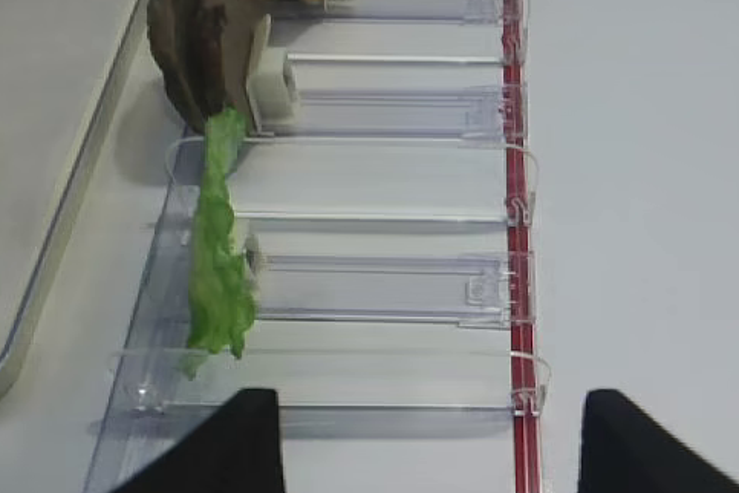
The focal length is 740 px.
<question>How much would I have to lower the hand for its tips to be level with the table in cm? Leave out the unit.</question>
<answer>19.5</answer>
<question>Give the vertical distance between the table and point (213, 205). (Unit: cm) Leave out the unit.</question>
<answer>10.3</answer>
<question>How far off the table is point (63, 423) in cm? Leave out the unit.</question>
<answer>0.0</answer>
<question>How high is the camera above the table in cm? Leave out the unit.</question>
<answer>31.2</answer>
